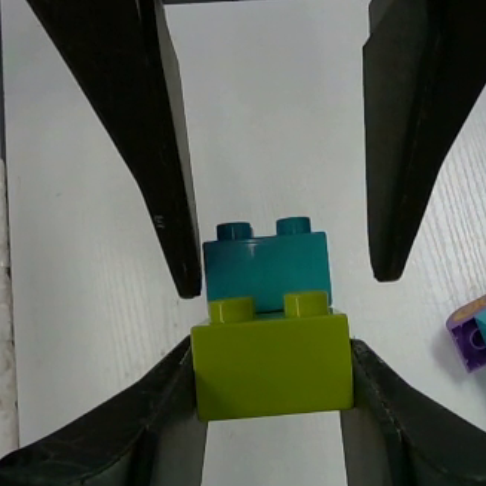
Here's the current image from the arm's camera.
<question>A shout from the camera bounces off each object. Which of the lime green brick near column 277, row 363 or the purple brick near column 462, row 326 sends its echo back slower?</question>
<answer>the purple brick</answer>
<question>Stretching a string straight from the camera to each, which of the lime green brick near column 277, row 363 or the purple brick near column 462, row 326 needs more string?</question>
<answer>the purple brick</answer>
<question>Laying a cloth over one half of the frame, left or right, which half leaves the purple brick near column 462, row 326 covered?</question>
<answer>right</answer>
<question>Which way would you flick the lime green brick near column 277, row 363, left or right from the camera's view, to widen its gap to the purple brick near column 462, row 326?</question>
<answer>left</answer>
